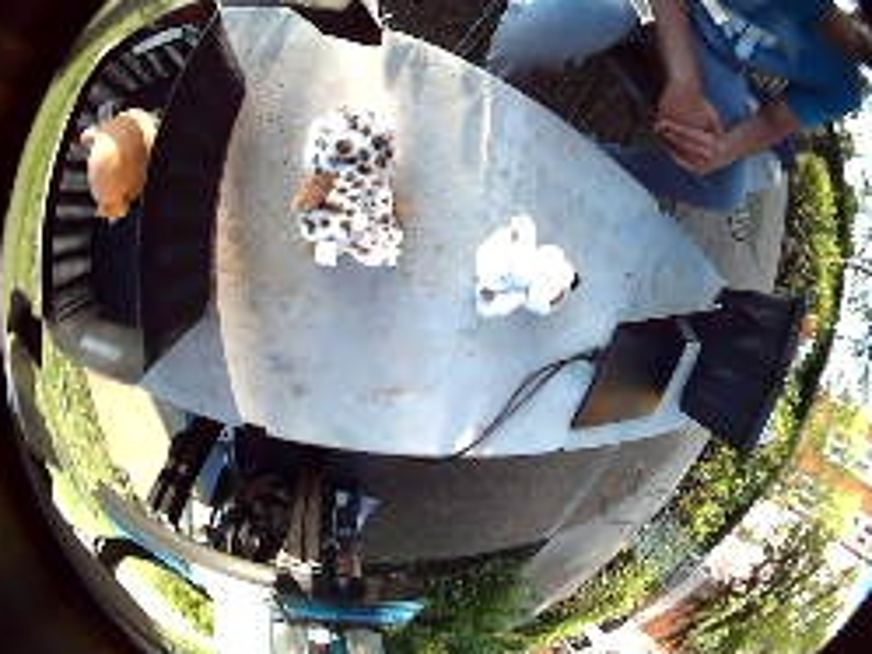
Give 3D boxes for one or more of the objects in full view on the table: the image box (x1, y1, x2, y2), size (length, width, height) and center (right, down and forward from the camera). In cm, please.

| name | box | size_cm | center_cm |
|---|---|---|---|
| spotted dalmatian plush toy | [291, 108, 403, 266] | [14.6, 9.3, 9.4] | [-9.0, -13.1, 24.0] |
| white plush toy | [476, 213, 578, 318] | [11.6, 11.1, 7.6] | [10.0, -8.0, 31.2] |

